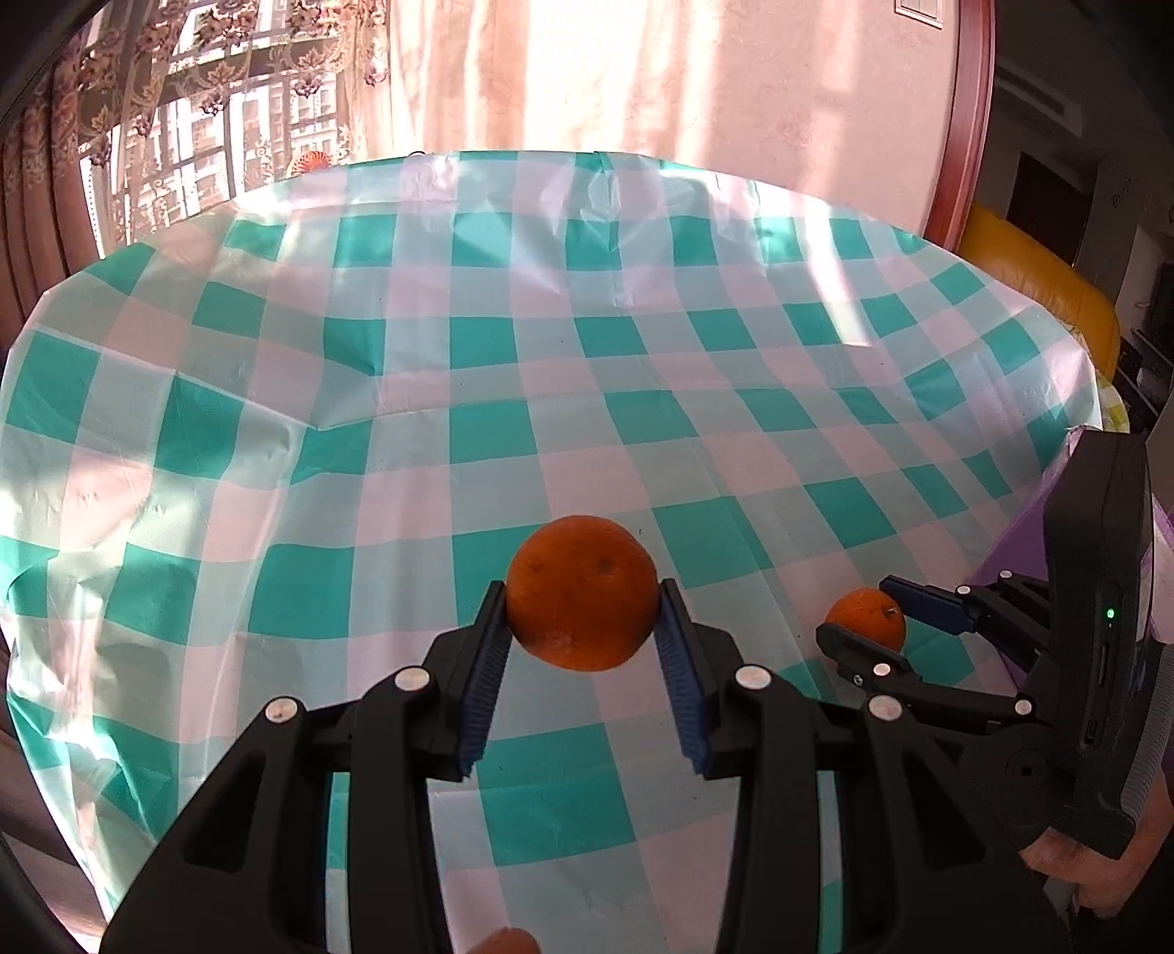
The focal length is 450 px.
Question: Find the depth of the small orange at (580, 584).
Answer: Somewhere near 10.2 centimetres.

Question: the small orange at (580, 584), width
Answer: Somewhere near 3.7 centimetres.

